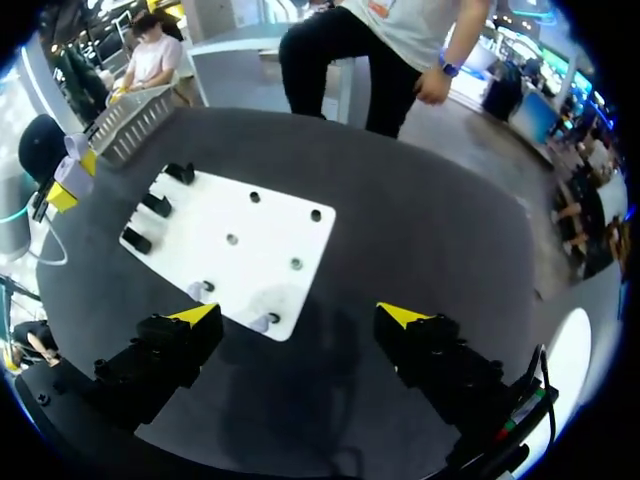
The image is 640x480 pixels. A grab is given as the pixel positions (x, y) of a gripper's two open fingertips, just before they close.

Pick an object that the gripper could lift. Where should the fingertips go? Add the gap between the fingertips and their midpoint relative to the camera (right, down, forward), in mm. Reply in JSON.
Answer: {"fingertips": [[150, 226], [169, 190]], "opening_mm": 62, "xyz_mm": [-214, -37, 251]}

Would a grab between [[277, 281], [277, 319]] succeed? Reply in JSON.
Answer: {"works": false, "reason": "finger_hits_object"}

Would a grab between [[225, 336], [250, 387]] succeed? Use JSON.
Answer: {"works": false, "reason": "misses"}

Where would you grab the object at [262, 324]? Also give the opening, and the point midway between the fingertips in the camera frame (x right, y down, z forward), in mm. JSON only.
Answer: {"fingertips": [[266, 305], [266, 343]], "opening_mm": 38, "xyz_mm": [-40, 87, 188]}

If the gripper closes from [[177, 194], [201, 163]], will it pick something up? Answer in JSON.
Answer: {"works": true}

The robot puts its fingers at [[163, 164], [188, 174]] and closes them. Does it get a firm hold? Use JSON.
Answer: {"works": false, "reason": "finger_hits_object"}

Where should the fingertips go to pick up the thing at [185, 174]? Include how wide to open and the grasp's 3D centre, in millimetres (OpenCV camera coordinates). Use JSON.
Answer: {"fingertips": [[165, 178], [201, 179]], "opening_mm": 77, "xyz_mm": [-190, -84, 272]}

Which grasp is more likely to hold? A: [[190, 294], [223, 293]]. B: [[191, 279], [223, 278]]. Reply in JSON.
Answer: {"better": "A", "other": "slips"}

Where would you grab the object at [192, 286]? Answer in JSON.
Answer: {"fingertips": [[187, 293], [226, 298]]}

